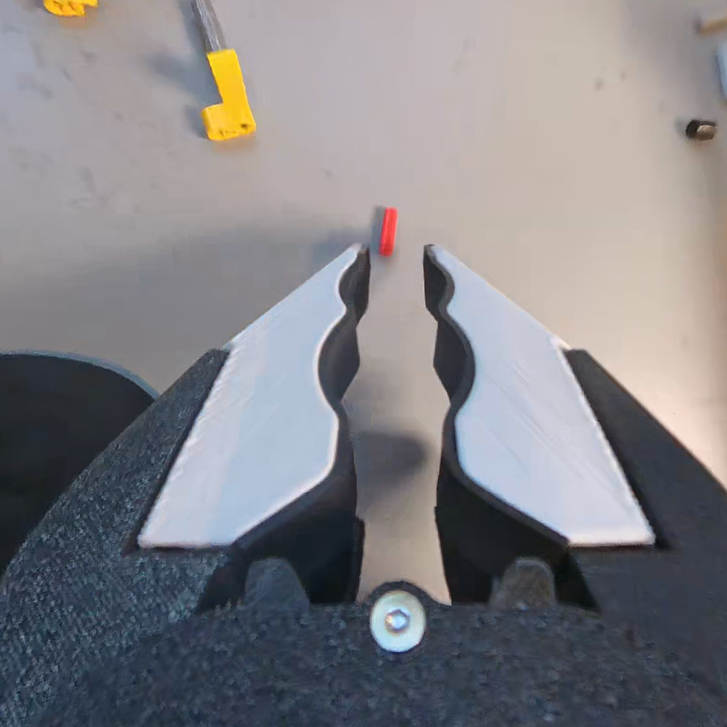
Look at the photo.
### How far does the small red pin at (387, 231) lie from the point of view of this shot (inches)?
The small red pin at (387, 231) sits about 6.2 inches away.

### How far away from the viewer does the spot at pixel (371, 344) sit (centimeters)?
Roughly 16.0 centimeters from the viewpoint.

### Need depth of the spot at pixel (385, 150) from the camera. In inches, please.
6.5 inches or so.

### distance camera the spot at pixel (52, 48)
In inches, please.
That's 6.2 inches.

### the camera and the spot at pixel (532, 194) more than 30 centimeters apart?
Nope

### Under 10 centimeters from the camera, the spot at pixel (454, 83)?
Nope

